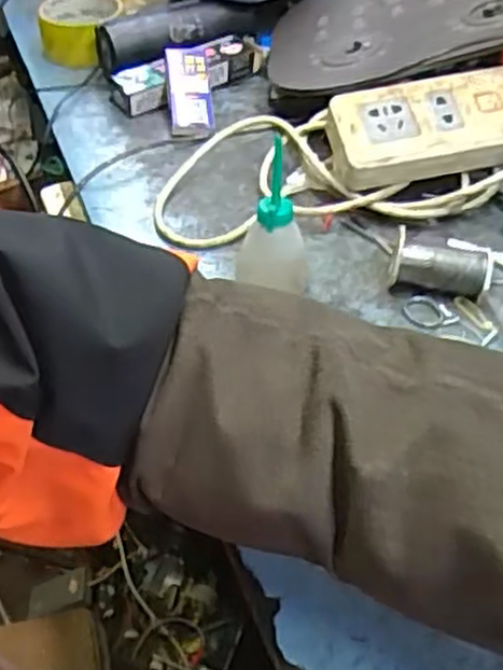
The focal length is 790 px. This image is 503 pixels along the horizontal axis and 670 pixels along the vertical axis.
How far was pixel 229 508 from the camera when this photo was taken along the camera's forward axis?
0.306 meters

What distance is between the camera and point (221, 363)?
305mm

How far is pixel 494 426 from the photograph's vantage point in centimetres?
27.8

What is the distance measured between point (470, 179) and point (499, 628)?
40.8 cm

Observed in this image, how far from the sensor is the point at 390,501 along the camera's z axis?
280 mm

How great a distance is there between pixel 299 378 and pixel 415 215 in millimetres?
347

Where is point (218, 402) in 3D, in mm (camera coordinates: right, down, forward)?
(-14, 26, 302)

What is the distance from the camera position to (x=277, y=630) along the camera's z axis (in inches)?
14.79

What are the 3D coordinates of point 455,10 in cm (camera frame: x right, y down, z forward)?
(16.6, -27.0, 69.8)

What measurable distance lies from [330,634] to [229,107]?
52.6 cm

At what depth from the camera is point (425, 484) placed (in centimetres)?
27.8

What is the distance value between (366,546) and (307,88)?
0.491m

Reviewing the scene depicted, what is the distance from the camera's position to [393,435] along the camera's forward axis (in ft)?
0.924

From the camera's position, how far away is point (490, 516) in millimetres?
265

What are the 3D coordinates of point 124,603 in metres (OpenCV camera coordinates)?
(-0.199, 0.418, 1.190)

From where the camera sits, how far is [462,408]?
282mm
